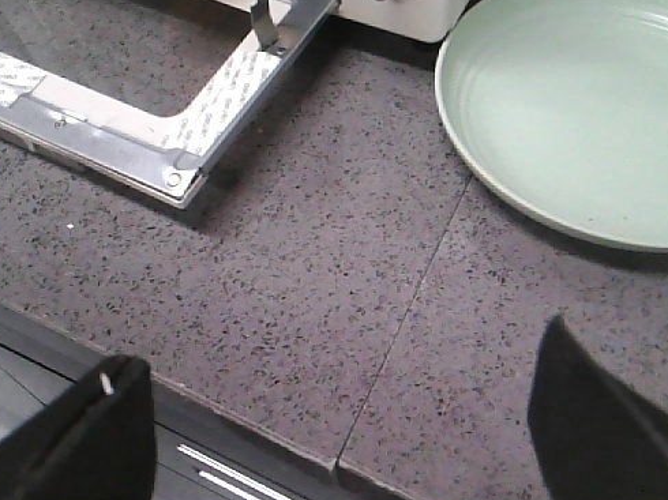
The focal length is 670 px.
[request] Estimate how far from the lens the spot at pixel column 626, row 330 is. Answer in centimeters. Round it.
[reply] 31 centimeters
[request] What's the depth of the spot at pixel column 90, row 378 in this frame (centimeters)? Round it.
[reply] 10 centimeters
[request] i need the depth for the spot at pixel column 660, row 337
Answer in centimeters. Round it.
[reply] 30 centimeters
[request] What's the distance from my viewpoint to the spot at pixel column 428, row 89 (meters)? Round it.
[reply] 0.39 meters
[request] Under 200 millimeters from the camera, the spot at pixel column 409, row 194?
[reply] Nope
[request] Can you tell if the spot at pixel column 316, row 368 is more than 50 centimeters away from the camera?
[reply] Nope
